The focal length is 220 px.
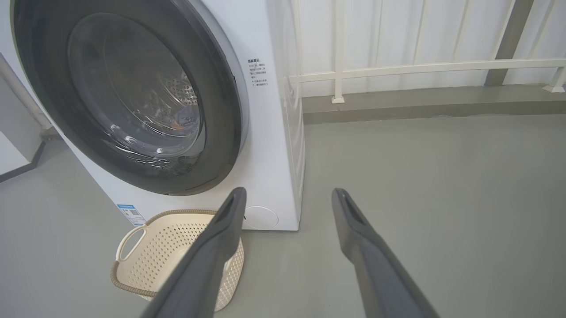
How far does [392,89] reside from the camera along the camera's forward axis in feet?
4.413

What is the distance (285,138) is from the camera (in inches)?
18.51

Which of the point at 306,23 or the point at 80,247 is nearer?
the point at 80,247

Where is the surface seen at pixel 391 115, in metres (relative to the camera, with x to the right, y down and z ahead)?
(0.593, -0.339, 1.172)

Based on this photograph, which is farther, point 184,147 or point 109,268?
point 109,268

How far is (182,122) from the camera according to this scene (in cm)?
54.6

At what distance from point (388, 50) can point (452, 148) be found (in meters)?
0.629

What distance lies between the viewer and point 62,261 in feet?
2.356

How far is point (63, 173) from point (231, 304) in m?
1.388

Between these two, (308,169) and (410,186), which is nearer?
(410,186)

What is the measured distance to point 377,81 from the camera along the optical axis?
1327mm

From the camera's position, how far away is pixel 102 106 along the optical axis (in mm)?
509

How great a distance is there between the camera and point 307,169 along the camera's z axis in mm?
941

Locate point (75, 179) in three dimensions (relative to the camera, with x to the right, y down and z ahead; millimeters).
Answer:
(-1144, 8, 1159)

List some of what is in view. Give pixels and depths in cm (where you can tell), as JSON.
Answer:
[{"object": "basket", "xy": [133, 283]}, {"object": "white railing", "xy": [398, 68], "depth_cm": 116.7}]

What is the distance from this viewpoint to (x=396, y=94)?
1287 mm

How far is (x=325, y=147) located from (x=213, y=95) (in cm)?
76.0

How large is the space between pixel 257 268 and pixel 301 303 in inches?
6.17
